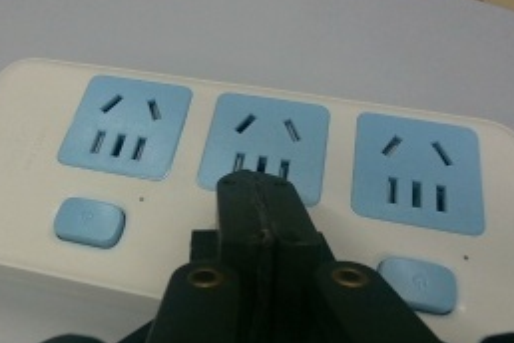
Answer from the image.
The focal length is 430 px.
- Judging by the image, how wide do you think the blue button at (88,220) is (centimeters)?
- 1.2 centimeters
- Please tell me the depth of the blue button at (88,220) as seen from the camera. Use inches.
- 4.5 inches
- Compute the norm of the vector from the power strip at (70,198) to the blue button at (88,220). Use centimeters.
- 0.9 centimeters
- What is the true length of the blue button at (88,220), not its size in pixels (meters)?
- 0.018 meters
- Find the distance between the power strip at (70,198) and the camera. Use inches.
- 4.6 inches
